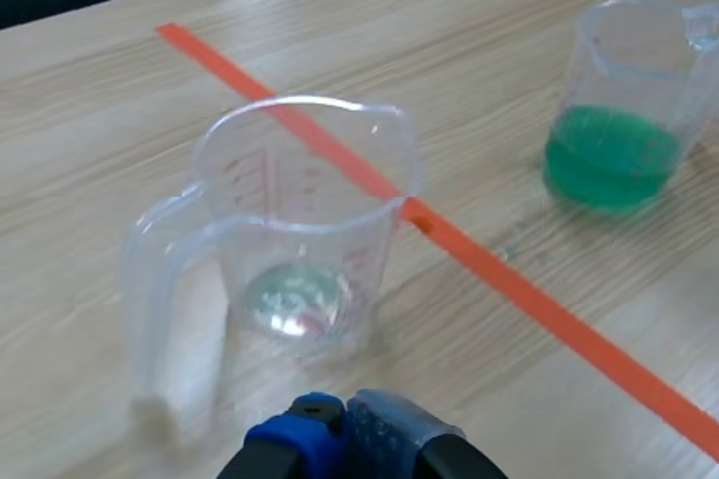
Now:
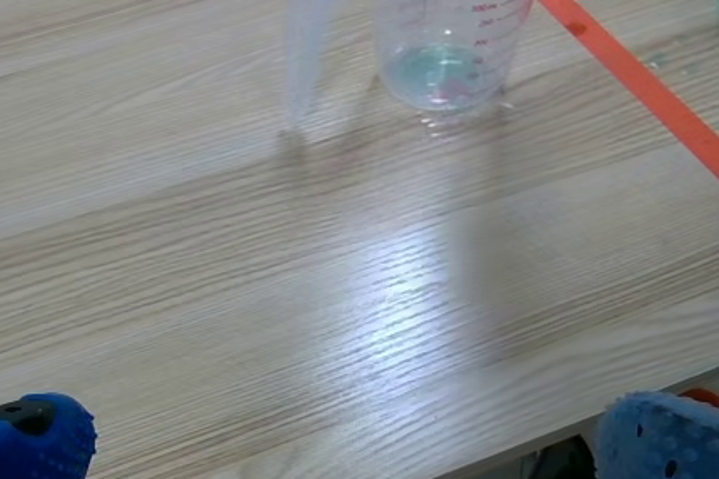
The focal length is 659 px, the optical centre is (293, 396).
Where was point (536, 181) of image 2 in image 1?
[440, 417]
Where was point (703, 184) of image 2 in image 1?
[602, 390]
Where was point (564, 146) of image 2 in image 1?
[456, 367]
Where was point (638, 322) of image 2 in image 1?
out of view
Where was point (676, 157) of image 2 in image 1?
[567, 363]
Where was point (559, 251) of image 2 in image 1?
out of view
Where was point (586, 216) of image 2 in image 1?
[505, 452]
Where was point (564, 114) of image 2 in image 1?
[443, 328]
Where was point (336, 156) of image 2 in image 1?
[207, 422]
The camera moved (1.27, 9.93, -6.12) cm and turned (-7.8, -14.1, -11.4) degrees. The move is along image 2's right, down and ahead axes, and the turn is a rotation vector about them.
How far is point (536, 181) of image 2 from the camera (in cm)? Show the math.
Same point in image 1: (440, 417)
Lens distortion: small
Without the rotation = (440, 417) rotated by (7.8, 14.1, 11.4) degrees = (625, 374)
Shift in y = 374 - 181 = 193 px
Pixels from centre = 374 - 396 = -22 px
Depth = (focal length · move down - pixels from centre · move ahead) / shift = (659 · 9.93 - (-22) · (-6.12)) / 193 = (6543.87 - 134.64) / 193 = 6409.23 / 193 = 33.2 cm
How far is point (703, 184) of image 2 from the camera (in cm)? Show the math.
Same point in image 1: (602, 390)
Lens distortion: small
Without the rotation = (602, 390) rotated by (7.8, 14.1, 11.4) degrees = (836, 381)
Shift in y = 381 - 184 = 197 px
Pixels from centre = 381 - 396 = -15 px
Depth = (focal length · move down - pixels from centre · move ahead) / shift = (659 · 9.93 - (-15) · (-6.12)) / 197 = (6543.87 - 91.8) / 197 = 6452.07 / 197 = 32.8 cm
